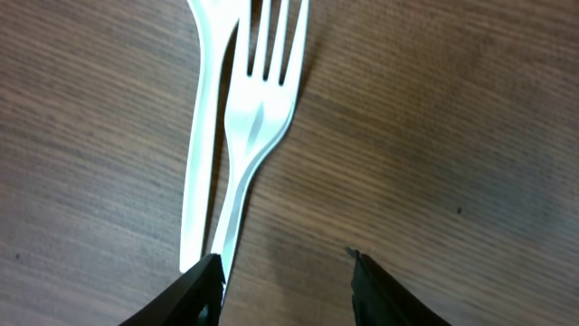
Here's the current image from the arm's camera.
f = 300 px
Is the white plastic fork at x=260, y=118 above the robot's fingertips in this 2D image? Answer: yes
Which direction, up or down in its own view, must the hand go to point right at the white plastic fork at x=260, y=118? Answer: up
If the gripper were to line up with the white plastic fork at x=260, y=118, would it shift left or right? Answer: left
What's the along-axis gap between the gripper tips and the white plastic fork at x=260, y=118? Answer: about 42 mm
